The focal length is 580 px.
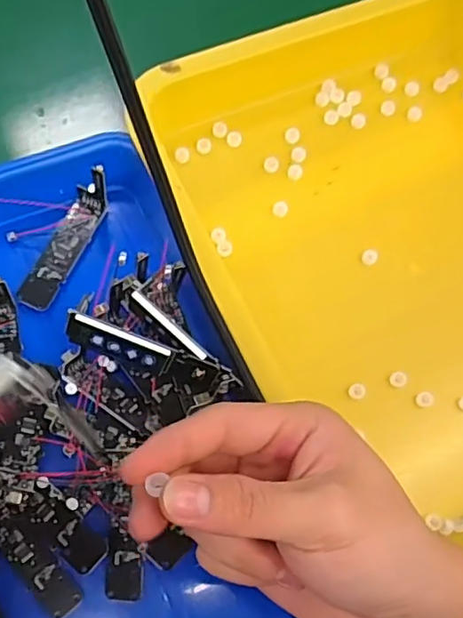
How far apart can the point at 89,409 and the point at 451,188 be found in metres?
0.27

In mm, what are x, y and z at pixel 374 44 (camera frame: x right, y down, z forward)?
(89, -162, 439)

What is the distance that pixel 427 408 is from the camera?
1.110 ft

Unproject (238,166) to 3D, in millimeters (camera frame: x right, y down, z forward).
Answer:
(2, -82, 392)

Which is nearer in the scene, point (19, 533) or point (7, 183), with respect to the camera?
point (19, 533)

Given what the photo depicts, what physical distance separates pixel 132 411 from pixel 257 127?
0.672ft

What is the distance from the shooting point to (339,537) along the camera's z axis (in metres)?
0.19

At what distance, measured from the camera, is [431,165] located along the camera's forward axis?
41.3 centimetres

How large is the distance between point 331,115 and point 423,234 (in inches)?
3.86

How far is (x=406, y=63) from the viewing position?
17.46 inches

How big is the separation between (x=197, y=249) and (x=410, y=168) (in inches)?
6.37

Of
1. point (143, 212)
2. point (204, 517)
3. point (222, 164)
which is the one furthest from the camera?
point (222, 164)

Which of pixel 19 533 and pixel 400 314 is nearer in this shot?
pixel 19 533

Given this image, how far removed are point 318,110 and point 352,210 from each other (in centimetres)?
7.4

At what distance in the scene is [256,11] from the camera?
70.9 cm

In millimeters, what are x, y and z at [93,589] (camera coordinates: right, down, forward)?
(-69, 139, 264)

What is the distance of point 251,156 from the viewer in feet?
1.30

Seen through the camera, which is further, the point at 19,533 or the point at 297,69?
the point at 297,69

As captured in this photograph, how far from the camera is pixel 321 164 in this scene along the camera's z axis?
15.87 inches

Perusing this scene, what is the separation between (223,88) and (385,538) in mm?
296

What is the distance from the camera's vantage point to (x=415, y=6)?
17.35 inches

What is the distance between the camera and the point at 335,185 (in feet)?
1.31

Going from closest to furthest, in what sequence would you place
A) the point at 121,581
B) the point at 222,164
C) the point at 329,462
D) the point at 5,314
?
the point at 329,462 → the point at 121,581 → the point at 5,314 → the point at 222,164
